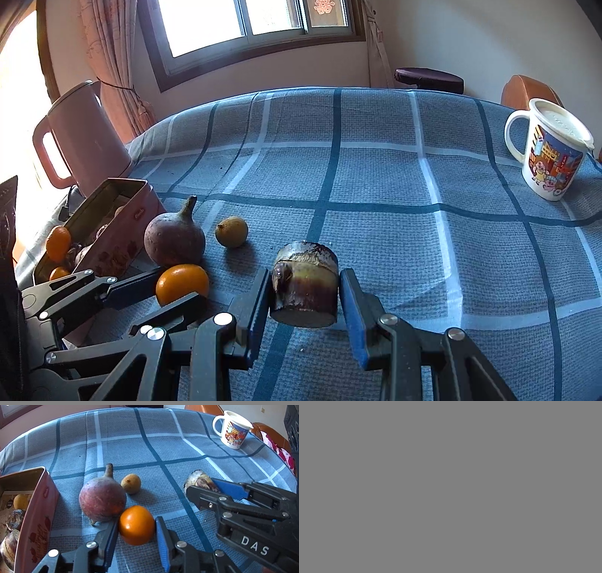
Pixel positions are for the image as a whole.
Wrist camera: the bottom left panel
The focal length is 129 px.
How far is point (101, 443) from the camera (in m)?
0.262
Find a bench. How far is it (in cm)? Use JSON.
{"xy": [161, 438], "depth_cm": 28.5}
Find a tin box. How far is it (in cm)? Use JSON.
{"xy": [35, 511], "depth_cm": 10.3}
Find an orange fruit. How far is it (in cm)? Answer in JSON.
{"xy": [136, 525], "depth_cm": 10.4}
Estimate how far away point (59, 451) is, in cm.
24.6
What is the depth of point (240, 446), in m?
0.295
